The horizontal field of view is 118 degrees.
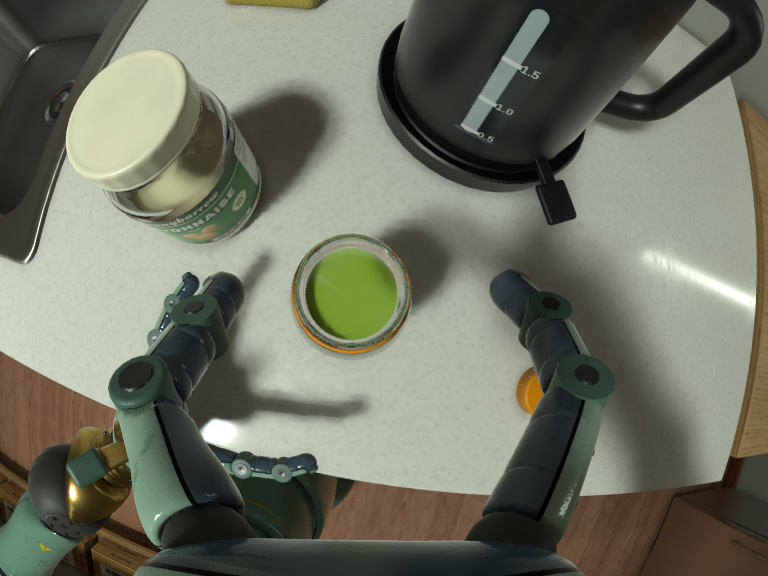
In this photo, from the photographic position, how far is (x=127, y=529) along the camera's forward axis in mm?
1013

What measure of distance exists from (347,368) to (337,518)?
1134 mm

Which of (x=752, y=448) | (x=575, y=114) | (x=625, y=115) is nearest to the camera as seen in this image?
(x=575, y=114)

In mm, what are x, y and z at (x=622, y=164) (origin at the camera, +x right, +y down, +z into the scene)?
(226, -117, 289)

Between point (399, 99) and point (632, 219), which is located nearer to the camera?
point (399, 99)

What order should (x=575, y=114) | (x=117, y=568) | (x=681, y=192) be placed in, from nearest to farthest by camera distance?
(x=575, y=114) < (x=681, y=192) < (x=117, y=568)

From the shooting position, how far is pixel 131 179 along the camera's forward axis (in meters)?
0.131

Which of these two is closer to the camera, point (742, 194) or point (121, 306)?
point (121, 306)

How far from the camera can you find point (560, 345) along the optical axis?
0.213 feet

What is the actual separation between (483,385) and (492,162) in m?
0.161

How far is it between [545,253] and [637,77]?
0.866ft

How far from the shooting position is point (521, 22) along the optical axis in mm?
127

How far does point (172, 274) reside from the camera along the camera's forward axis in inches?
9.69

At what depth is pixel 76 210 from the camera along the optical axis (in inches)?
9.45

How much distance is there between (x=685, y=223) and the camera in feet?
0.963

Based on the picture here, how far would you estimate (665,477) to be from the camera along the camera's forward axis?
10.75 inches

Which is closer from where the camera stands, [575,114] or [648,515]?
[575,114]

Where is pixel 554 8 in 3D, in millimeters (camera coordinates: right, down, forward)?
(71, -116, 112)

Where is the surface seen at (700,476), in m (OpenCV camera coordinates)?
(0.365, 0.217, 0.278)

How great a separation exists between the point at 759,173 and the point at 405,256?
621 millimetres

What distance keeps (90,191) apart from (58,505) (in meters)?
0.246

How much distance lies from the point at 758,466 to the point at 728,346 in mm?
1998

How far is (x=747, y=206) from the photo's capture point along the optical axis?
1.021 feet
